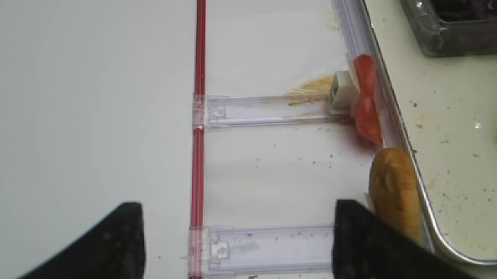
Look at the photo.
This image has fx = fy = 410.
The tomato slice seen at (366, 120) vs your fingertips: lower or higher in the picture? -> In the picture, the tomato slice seen at (366, 120) appears higher than the fingertips.
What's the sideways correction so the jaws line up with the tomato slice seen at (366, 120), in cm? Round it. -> About 11cm right.
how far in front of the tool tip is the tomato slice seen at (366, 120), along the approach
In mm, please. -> Close to 226mm.
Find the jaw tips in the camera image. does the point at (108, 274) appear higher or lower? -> In the camera image, the point at (108, 274) appears lower than the jaw tips.
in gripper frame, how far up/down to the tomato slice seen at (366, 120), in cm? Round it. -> Go 5cm down.
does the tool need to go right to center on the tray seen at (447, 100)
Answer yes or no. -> Yes
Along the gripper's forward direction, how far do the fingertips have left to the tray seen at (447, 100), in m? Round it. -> Still 0.28m.
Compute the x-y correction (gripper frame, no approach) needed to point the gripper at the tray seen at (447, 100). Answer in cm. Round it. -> The gripper should go 20cm right and 4cm down.
